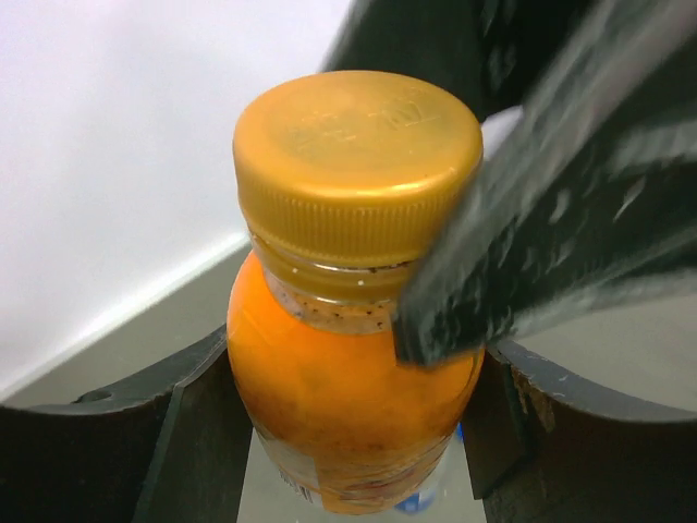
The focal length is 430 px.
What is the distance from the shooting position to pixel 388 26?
104 millimetres

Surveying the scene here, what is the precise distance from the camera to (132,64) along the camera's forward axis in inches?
21.31

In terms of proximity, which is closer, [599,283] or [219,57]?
[599,283]

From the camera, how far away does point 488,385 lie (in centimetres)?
10.0

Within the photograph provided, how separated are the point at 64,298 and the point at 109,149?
23.7cm

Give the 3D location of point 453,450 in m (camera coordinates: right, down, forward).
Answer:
(0.119, 0.225, 0.506)

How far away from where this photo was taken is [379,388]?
8.2 centimetres

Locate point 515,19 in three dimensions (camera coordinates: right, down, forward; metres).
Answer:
(0.045, -0.068, 0.118)

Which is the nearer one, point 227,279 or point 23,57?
point 23,57

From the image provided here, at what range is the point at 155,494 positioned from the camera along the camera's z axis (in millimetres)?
68

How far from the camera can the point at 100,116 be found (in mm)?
545

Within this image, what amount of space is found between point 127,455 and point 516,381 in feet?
0.236

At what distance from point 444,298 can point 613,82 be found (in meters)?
0.031

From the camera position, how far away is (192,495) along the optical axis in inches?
3.25

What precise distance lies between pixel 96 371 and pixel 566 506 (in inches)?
27.93

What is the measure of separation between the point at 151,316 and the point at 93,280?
102 millimetres

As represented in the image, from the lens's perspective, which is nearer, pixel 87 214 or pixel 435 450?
pixel 435 450

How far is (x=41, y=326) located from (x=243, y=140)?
0.730 meters

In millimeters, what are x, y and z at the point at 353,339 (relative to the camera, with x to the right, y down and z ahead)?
(0, 14, 79)

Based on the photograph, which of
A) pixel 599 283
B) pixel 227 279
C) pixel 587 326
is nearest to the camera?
pixel 599 283

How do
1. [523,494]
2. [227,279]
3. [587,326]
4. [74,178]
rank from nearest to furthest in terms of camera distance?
[523,494], [74,178], [587,326], [227,279]

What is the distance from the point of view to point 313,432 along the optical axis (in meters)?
0.086

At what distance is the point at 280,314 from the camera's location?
0.084 metres
